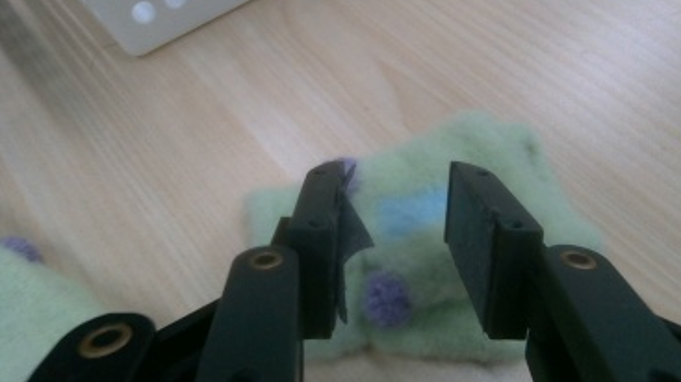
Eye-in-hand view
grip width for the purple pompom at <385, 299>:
1.3 cm
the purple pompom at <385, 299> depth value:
11.5 cm
